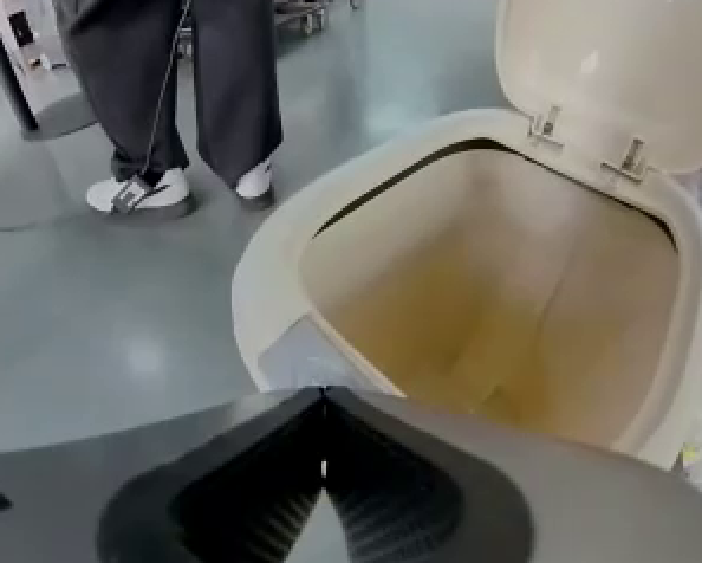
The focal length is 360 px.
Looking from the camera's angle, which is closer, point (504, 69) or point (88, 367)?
point (504, 69)

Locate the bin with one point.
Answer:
(270, 292)

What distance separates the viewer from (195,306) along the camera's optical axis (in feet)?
2.107

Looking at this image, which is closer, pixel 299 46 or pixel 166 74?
pixel 166 74

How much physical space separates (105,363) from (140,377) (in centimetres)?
8.6

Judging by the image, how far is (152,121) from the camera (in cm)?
57.6

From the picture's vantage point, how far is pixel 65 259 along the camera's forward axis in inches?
27.61

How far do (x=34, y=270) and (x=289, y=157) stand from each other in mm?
735

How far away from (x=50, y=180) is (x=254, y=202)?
0.780 m

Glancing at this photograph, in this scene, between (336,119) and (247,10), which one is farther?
(336,119)

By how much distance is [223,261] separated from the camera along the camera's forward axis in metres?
0.707

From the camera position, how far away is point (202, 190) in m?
0.852

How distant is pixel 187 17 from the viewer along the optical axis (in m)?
0.490

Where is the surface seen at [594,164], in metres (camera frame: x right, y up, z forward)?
(0.183, 0.080, 0.230)

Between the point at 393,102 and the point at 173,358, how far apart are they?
1085 mm

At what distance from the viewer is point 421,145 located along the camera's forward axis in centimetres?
24.4

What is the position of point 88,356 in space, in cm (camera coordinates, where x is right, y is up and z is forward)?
(-47.7, -15.5, 56.7)

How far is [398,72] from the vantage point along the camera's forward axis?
1.392 metres
